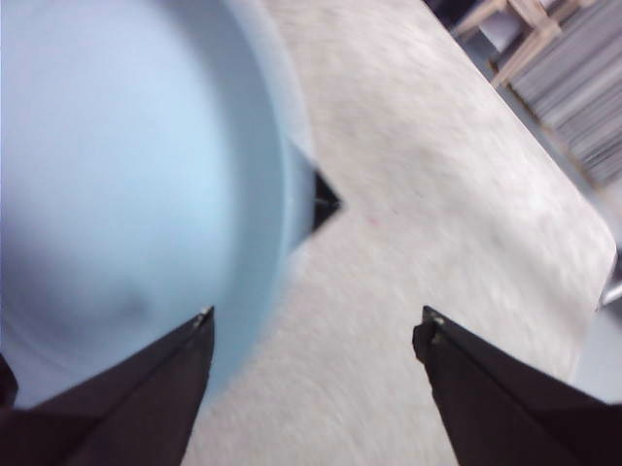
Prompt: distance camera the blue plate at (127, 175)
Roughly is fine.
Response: 20 cm

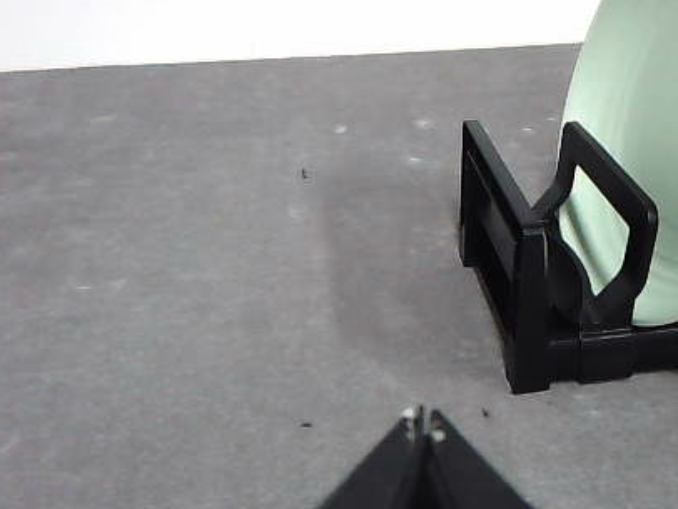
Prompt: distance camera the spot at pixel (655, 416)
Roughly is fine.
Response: 29 cm

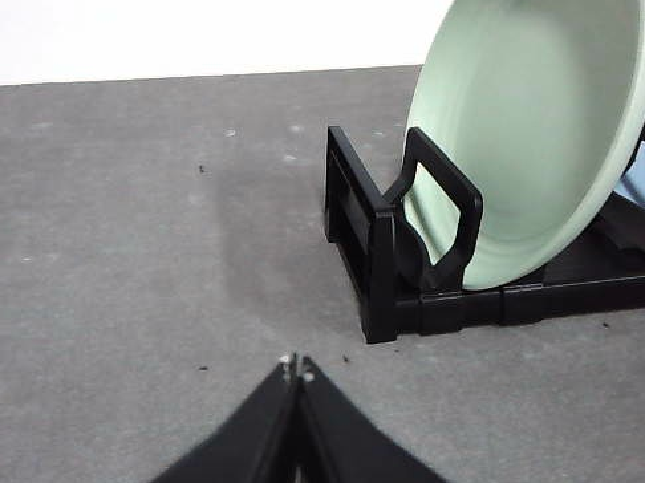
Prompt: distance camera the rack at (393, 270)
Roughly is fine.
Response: 30 cm

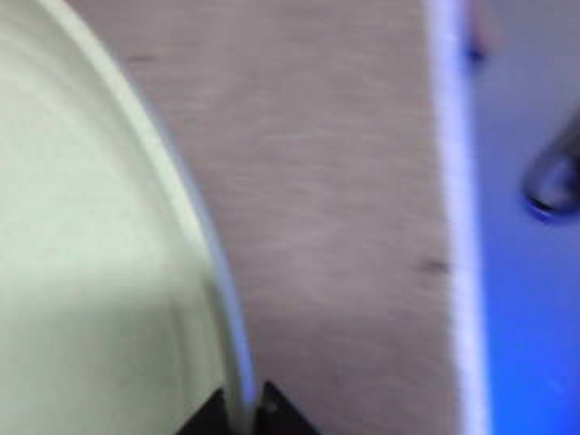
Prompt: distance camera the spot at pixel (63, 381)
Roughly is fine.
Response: 16 cm

